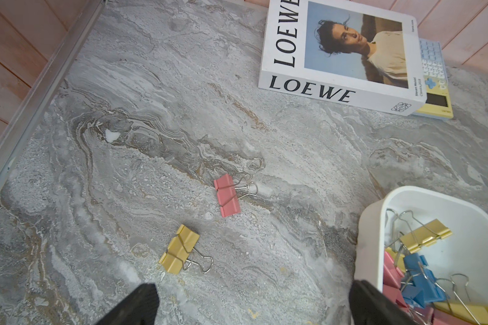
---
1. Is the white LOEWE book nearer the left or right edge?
right
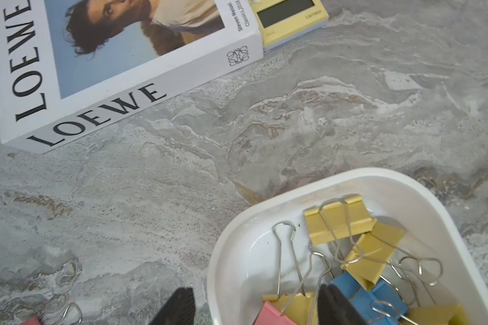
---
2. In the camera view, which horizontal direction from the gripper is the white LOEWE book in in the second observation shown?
left
